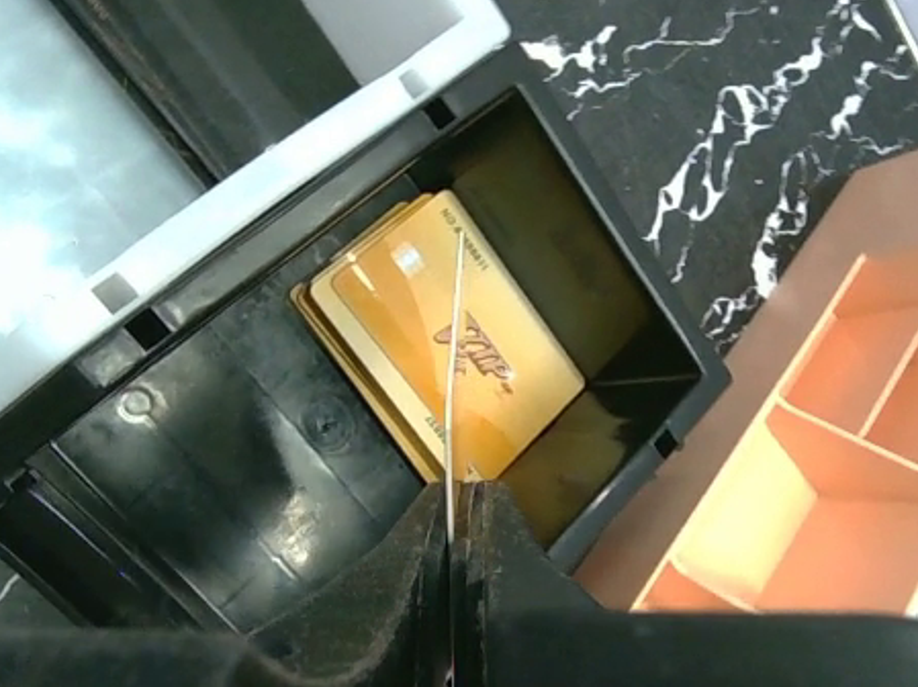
What is the distance between the camera and the orange-gold card at (385, 295) (cm)?
Answer:
25.7 cm
